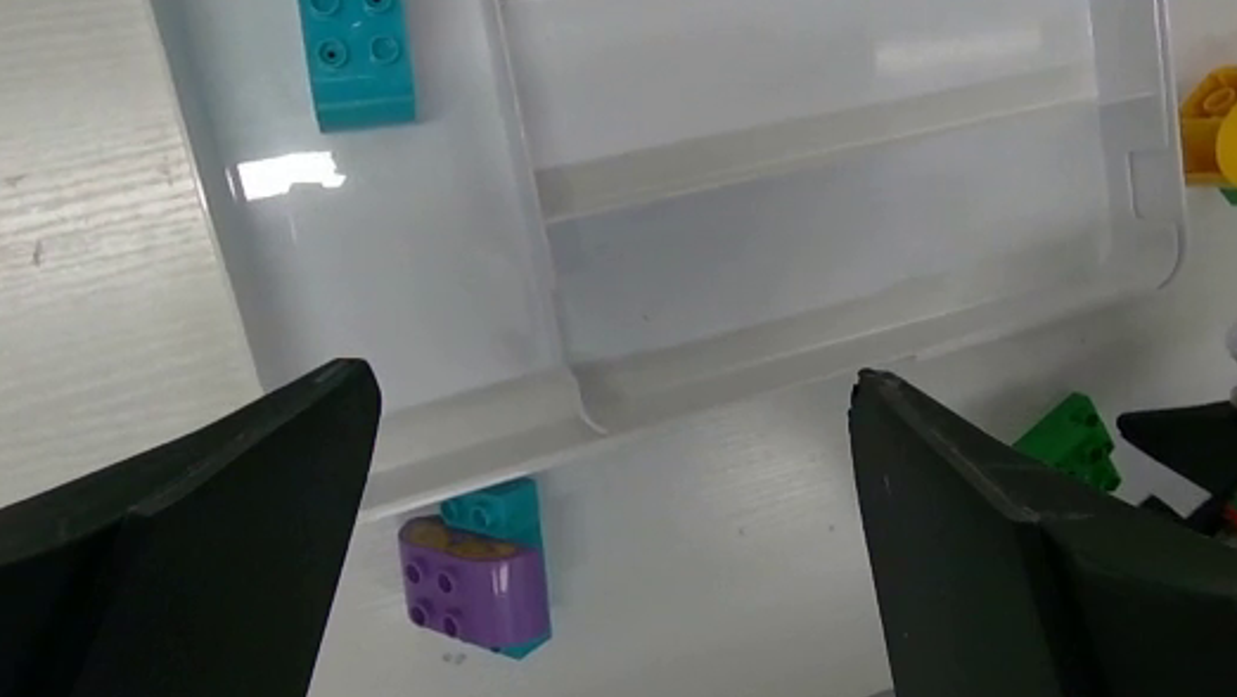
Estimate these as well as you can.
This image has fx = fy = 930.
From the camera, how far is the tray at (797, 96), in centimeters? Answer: 37.3 cm
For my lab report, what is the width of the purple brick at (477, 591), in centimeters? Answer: 3.5 cm
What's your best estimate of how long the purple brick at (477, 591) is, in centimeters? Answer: 5.5 cm
